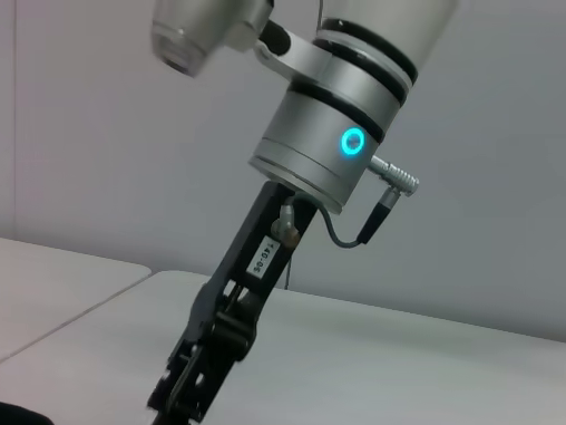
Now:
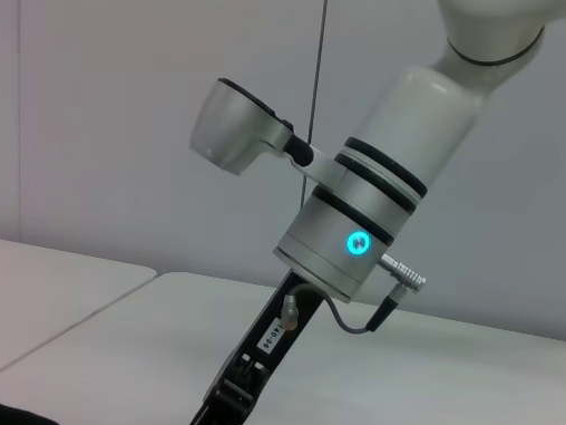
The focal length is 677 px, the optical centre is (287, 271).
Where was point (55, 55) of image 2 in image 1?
[50, 53]
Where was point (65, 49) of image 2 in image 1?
[60, 47]
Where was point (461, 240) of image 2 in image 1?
[455, 240]
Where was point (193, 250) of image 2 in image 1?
[187, 249]
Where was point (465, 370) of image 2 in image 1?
[457, 370]
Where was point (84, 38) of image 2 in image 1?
[79, 36]
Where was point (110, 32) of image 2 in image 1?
[106, 31]
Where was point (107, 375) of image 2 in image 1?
[99, 372]
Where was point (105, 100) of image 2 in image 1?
[100, 99]
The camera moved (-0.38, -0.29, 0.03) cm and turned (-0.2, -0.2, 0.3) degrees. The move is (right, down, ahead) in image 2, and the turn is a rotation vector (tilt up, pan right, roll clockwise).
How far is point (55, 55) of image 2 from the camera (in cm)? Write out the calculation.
Match in image 1: (50, 53)
Lens distortion: small
With the camera's turn undone = (50, 53) rotated by (0.2, 0.2, -0.3) degrees = (51, 52)
Parallax in x = 51 - 55 = -4 px, too small to triangulate
Depth ~ 83.8 cm
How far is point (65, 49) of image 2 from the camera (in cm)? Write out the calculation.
Match in image 1: (60, 47)
Lens distortion: small
With the camera's turn undone = (60, 47) rotated by (0.2, 0.2, -0.3) degrees = (61, 46)
Parallax in x = 61 - 65 = -4 px, too small to triangulate
Depth ~ 83.3 cm
